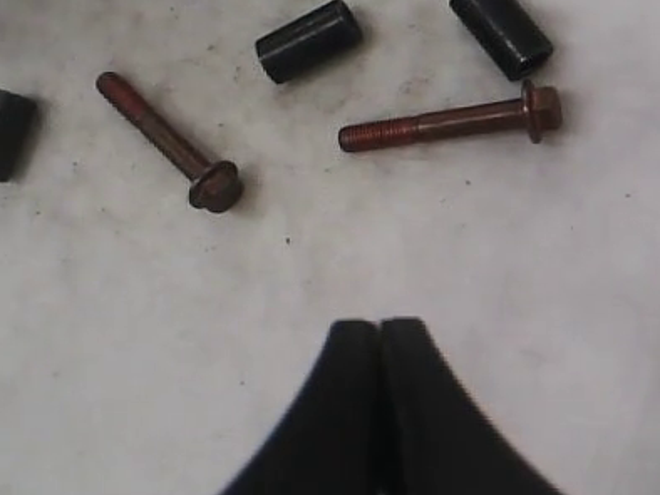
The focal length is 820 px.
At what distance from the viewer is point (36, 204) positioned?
32.8 cm

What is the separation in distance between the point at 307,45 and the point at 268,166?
1.83 inches

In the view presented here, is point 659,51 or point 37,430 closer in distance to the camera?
point 659,51

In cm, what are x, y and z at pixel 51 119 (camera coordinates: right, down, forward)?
(-11.0, -5.1, 32.7)

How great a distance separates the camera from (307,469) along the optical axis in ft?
0.266

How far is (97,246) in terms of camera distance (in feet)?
1.042

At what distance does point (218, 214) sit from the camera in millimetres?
301

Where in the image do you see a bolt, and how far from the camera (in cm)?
(448, 126), 26.3 cm

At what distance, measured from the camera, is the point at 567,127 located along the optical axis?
0.851ft

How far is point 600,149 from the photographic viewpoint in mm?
256

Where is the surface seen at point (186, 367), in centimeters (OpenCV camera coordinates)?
(-5.1, 4.2, 30.4)

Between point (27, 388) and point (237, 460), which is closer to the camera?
point (237, 460)

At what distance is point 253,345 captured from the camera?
0.968 ft

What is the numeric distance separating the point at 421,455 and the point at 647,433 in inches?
7.53

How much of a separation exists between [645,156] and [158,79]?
0.179 metres

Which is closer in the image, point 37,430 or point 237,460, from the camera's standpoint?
point 237,460

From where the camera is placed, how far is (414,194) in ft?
0.907
